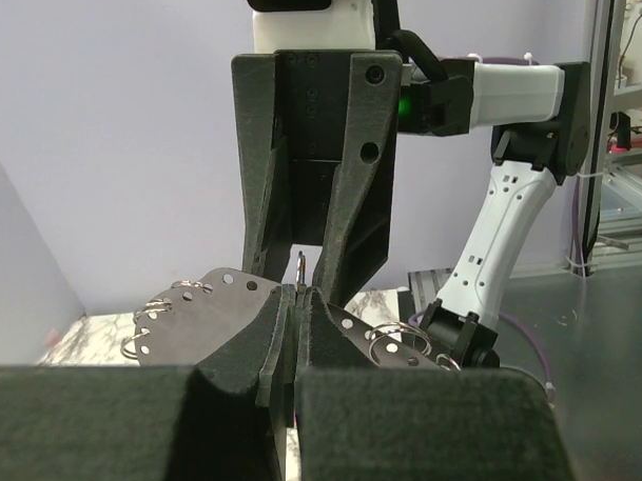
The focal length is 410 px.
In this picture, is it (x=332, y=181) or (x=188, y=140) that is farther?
(x=188, y=140)

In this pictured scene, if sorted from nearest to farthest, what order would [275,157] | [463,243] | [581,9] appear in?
[275,157] → [581,9] → [463,243]

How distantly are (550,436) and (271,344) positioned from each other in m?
0.066

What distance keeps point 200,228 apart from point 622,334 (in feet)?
2.401

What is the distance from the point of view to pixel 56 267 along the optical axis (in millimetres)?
885

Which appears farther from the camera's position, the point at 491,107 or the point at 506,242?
the point at 506,242

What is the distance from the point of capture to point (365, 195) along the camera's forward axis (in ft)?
0.570

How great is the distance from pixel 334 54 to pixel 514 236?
0.369 meters

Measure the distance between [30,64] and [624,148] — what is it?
1.386 metres

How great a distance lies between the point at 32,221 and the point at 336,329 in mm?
953

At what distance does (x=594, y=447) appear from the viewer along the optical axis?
0.462 metres

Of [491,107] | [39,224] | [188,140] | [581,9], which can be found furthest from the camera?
[39,224]

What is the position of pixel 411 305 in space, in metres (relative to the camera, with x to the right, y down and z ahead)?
(0.164, 0.118, 0.748)

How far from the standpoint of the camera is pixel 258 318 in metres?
0.109

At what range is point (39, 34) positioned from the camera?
2.182 ft

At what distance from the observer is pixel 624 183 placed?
0.996 m

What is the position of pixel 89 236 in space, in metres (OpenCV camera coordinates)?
(-0.483, -0.009, 0.851)

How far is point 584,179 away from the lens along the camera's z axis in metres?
0.672

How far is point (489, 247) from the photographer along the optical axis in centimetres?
47.5

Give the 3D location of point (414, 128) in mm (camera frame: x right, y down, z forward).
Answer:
(67, -79, 295)

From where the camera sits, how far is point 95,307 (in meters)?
0.947

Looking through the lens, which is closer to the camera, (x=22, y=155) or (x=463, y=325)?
(x=463, y=325)
